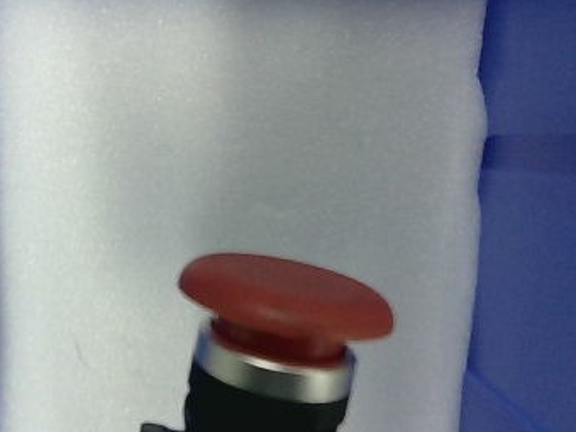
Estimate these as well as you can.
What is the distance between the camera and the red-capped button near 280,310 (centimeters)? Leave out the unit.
15.3
